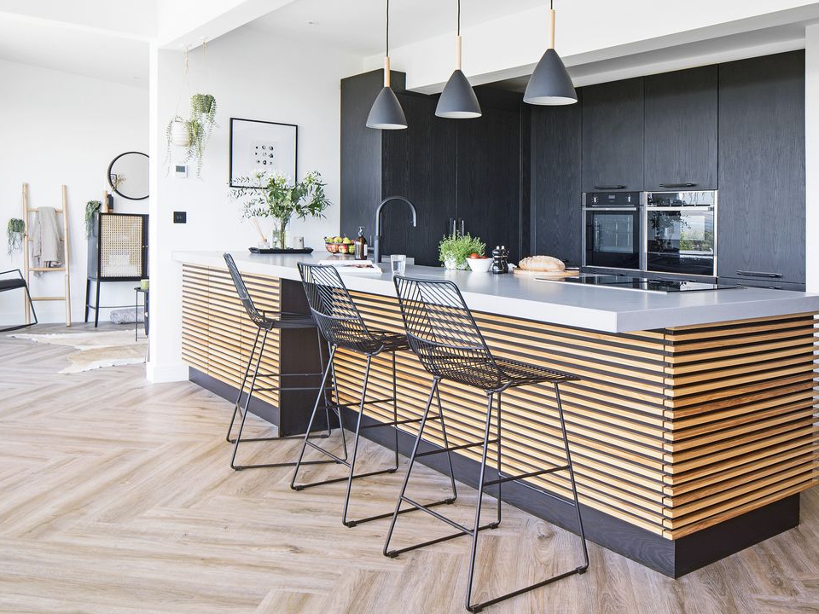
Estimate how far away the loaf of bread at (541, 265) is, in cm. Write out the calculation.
Opposite edges: (517, 265), (565, 265)
Actual size ≈ 22.5 cm
Apparent size = 565 − 517 = 48 px
Focal length ≈ 800 px
Depth = focal length × actual size / apparent size = 800 × 22.5 / 48 = 375.0 cm
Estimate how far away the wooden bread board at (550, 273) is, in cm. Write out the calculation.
Opposite edges: (513, 273), (580, 274)
Actual size ≈ 30.5 cm
Apparent size = √((580 − 513)² + (274 − 273)²) = 67 px
Depth = focal length × actual size / apparent size = 800 × 30.5 / 67 = 364.2 cm
